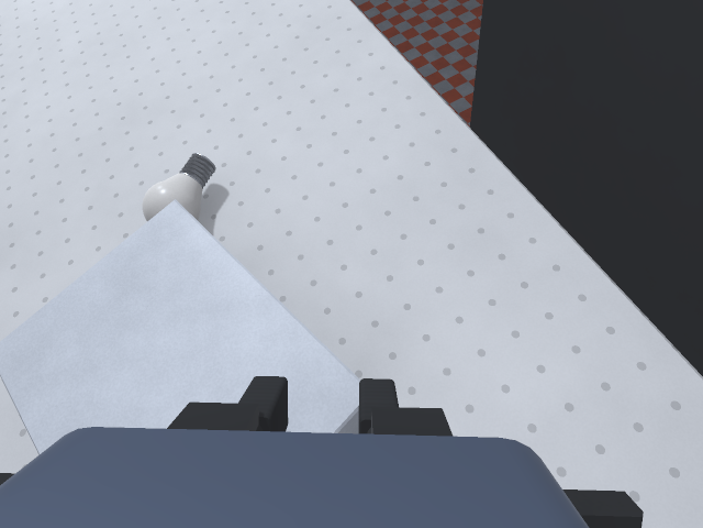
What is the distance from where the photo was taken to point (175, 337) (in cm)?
14.8

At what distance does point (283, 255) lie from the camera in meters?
0.202

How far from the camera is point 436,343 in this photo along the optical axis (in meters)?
0.170

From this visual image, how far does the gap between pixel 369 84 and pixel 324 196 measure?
8.2 centimetres

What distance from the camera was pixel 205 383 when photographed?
139mm

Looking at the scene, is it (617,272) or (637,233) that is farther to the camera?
(617,272)

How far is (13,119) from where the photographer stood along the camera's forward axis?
11.41 inches

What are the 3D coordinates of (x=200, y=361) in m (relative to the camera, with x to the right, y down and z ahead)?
(-0.051, 0.033, 0.142)

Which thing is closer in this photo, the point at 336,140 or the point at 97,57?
the point at 336,140

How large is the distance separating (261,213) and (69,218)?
11.4 cm

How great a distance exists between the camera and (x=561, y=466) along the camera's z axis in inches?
5.66

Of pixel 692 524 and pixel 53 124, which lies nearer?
pixel 692 524

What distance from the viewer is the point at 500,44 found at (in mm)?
718

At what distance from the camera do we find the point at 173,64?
289 millimetres

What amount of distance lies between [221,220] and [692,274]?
0.639m

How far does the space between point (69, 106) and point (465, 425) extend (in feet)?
1.030

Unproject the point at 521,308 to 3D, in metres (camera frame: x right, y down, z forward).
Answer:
(0.069, 0.018, 0.171)

